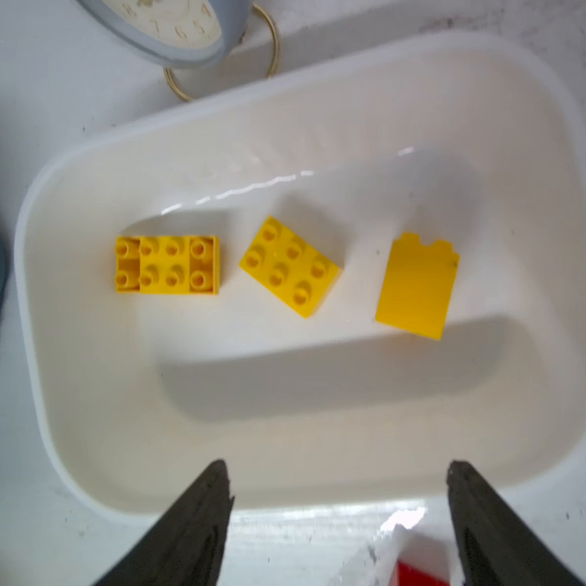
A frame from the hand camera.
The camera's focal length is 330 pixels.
Input: In this image, how far are the gripper's fingertips from the white tray located at 425,135, in inches?
Output: 6.1 in.
Input: Compute the lateral displacement of the square yellow lego located at 282,261 from the center of the fingertips. In inches, please.
Output: Close to 1.0 in to the left.
Input: For the gripper to line up with the square yellow lego located at 282,261, what vertical move in the tool frame is needed, in inches?
Output: Looks like 0.8 in up.
Input: how far in front of the tool tip is the square yellow lego located at 282,261, along the approach
In inches, please.
Output: Around 4.0 in to go.
